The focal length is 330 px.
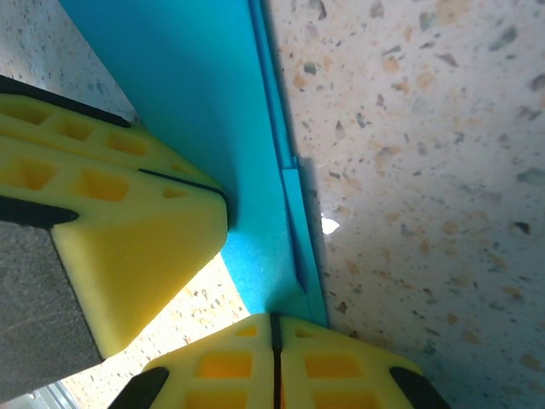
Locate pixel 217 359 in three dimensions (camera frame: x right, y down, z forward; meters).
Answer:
(-0.012, 0.031, 0.069)

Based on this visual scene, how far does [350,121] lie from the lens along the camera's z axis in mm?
65

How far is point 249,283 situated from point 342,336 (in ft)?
0.094

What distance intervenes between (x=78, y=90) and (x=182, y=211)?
0.086 m

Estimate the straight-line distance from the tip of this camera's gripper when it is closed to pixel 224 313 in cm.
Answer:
2.3

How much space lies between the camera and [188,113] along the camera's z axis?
8.3 cm

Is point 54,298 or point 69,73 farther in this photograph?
point 69,73

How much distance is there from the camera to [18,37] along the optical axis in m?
0.139

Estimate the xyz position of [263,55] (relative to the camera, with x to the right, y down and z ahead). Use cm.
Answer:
(-0.2, -3.1, 6.9)

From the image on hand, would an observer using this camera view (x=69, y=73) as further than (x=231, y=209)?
Yes

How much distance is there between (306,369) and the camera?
6.7 centimetres

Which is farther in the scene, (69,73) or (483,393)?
(69,73)

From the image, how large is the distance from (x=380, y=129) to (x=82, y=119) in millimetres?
74

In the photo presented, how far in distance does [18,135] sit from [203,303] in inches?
2.80

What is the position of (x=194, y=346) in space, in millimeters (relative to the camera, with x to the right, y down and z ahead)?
(-17, 29, 70)

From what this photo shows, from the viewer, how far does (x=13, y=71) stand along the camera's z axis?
0.497ft

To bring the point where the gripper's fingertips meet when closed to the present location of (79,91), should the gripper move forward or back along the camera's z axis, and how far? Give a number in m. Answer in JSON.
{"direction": "forward", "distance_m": 0.029}

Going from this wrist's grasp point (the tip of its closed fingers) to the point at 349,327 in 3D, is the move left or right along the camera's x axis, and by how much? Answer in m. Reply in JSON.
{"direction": "right", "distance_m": 0.017}

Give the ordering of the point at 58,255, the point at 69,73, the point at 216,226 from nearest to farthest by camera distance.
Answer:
the point at 58,255 < the point at 216,226 < the point at 69,73

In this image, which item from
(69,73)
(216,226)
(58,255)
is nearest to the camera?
(58,255)

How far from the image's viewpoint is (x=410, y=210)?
6.3 cm

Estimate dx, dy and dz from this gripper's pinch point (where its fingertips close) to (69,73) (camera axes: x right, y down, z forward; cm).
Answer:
(-7.7, -8.4, 3.0)

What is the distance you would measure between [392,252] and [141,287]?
0.168ft

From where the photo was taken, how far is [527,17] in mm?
45

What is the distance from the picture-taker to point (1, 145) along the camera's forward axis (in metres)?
0.063

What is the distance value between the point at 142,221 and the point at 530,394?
0.077 m

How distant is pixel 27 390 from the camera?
2.72 inches
